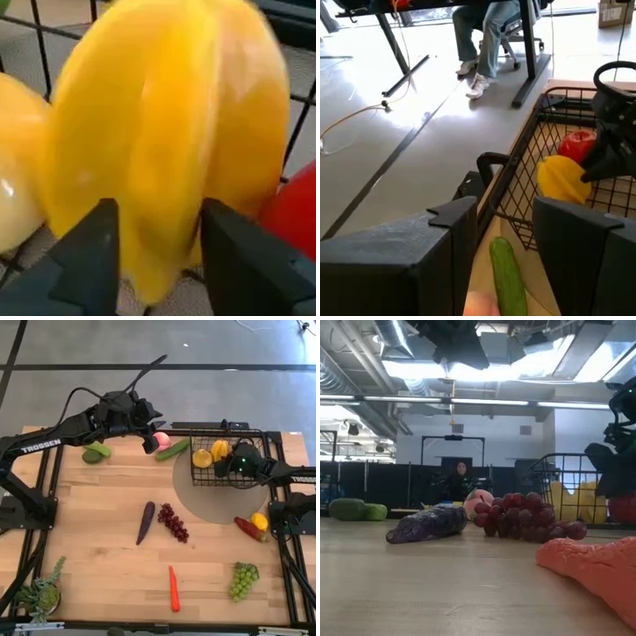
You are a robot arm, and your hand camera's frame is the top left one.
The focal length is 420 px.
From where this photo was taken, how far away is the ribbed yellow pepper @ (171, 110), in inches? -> ~4.0 in
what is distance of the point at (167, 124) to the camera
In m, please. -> ~0.103 m
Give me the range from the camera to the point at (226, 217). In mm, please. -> ~94 mm
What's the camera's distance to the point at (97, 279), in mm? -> ~69 mm
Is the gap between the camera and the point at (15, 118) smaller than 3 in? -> no
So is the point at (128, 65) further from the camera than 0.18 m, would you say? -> no
